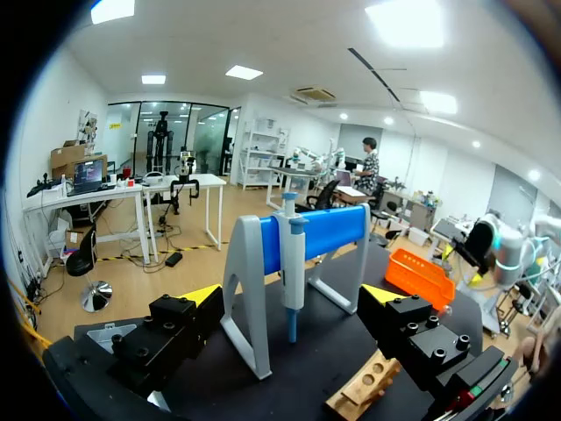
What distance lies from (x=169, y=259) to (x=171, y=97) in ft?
15.68

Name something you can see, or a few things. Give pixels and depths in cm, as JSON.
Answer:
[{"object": "stand", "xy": [324, 232], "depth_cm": 28.5}]

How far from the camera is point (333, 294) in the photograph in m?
0.47

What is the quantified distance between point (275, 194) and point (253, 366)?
168.58 inches

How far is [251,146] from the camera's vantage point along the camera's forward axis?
4353 millimetres

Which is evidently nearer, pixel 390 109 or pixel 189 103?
pixel 390 109

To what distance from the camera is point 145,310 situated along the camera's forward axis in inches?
36.36

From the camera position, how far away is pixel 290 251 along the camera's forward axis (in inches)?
8.09

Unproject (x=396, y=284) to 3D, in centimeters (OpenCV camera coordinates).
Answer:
(37.6, 22.9, 55.2)

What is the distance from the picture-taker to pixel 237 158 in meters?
4.55

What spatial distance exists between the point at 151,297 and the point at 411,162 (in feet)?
19.93

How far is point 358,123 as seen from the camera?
5.14 meters

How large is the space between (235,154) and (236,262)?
4.89 m

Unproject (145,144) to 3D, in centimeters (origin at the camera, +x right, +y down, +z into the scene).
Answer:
(-401.3, -209.4, 367.0)

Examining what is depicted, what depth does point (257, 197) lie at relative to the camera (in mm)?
3987

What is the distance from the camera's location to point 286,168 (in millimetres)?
3505

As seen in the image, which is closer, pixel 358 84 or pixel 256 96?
pixel 358 84

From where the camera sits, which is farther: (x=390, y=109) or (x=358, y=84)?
(x=390, y=109)
